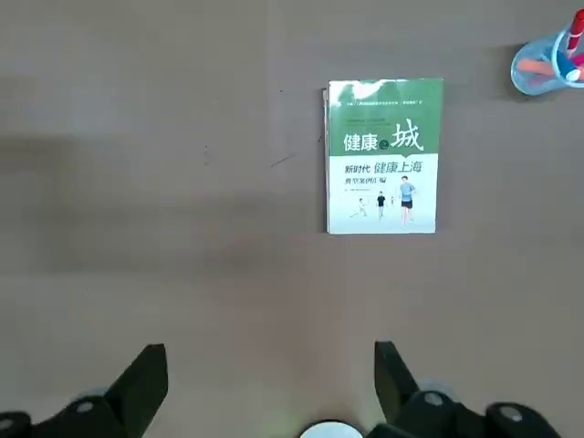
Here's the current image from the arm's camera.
**How much farther from the viewer is the surface at (434,304) than the surface at (346,106)? Tell me briefly.**
Just about 11.0 centimeters.

**distance from camera to the surface at (243,274)? Tell me briefly.**
The depth is 64.7 centimeters.

**What distance separates the surface at (463,46) from the camera? Tell me briefly.**
Looks like 56.1 centimeters.

**How far from the camera would you say the surface at (344,126) is? Tell me briefly.**
Looks like 54.9 centimeters.

**Depth to the surface at (560,260), please. Tell me briefly.**
I'd estimate 63.1 centimeters.

**What is the depth value of the surface at (435,373)? Tell me briefly.**
Estimated at 68.1 centimeters.

**Estimate how far the surface at (463,46) lies from the surface at (344,126) in the physical scene. Tell me briefly.**
Approximately 23.4 centimeters.

**How far apart, point to point, are the surface at (560,260) and the surface at (243,274)? Tell me briefly.**
It's about 57.4 centimeters.

